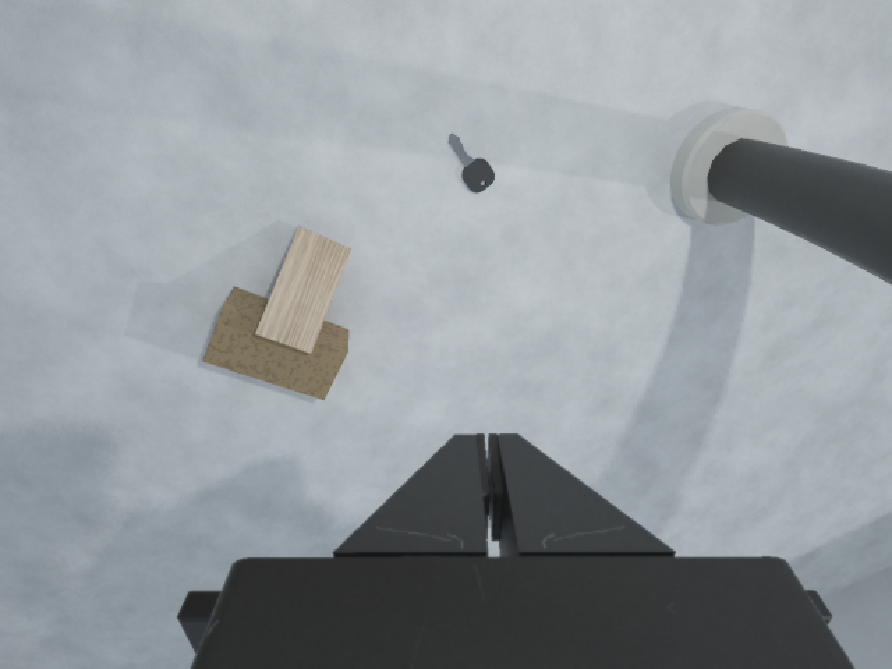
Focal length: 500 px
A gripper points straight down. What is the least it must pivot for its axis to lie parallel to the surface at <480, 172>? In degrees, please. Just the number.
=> 90
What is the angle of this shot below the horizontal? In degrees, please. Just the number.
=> 60
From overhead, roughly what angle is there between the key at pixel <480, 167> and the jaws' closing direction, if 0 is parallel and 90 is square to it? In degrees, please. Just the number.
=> 55
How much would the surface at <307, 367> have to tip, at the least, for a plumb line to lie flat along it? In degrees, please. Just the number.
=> 90
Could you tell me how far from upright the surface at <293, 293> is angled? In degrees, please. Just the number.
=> 59
